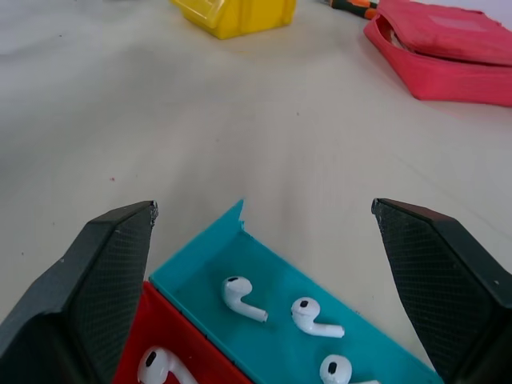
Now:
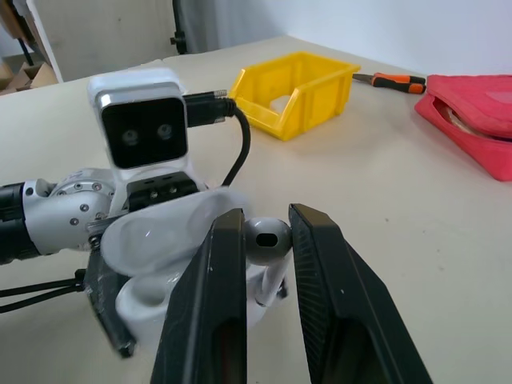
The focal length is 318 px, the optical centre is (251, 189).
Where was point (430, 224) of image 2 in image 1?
[337, 121]
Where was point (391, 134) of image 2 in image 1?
[332, 48]
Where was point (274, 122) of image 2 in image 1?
[207, 12]
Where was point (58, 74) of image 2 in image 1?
out of view
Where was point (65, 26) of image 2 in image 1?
out of view
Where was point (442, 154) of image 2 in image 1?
[374, 71]
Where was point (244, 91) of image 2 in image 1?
out of view
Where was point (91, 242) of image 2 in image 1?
out of view
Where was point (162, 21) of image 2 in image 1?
out of view
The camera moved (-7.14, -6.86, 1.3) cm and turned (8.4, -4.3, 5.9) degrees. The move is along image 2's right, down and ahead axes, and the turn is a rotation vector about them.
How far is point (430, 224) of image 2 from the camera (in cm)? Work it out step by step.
Same point in image 1: (337, 121)
Lens distortion: small
With the camera's turn undone = (337, 121) rotated by (-8.4, 4.3, -5.9) degrees = (356, 158)
Parallax in x = 356 − 430 = -74 px
Pixels from centre = 356 − 251 = 105 px
Depth = (focal length × move right − pixels from centre × move ahead) / parallax = (318 × (-7.14) − 105 × 1.3) / (-74) = (-2270.52 − 136.5) / (-74) = -2407.02 / (-74) = 32.5 cm
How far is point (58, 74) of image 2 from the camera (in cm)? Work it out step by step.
Same point in image 1: out of view, so can't triangulate
Depth ≈ 101.9 cm
